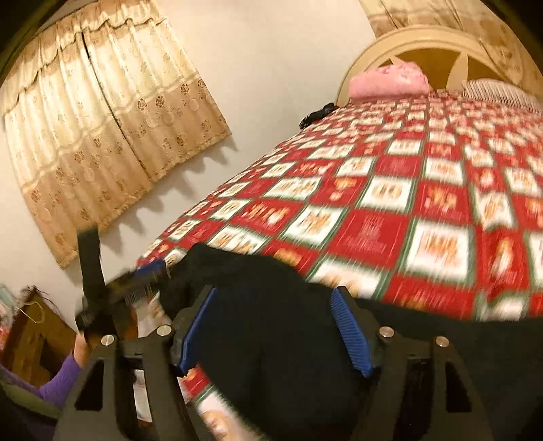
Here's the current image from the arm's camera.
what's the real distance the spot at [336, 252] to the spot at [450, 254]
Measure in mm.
A straight line from the spot at [336, 252] to the spot at [450, 254] would be 136 millimetres long.
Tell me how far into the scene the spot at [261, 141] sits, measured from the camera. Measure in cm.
Measured from the camera, the spot at [261, 141] is 167.6 centimetres away.
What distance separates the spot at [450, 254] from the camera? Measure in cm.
The depth of the spot at [450, 254] is 16.0 centimetres.
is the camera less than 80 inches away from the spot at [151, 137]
yes
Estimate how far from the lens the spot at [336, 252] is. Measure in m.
Seen from the camera, the spot at [336, 252] lies at a depth of 0.241 metres.
